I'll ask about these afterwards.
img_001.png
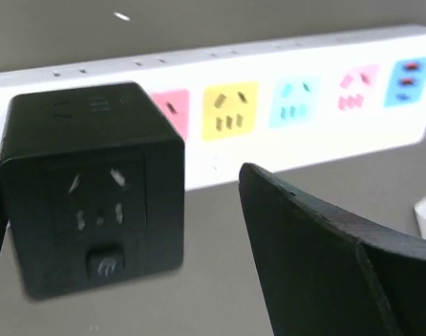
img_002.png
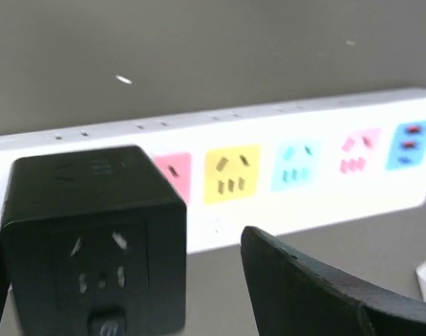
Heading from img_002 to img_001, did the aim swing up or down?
down
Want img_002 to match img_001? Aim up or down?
down
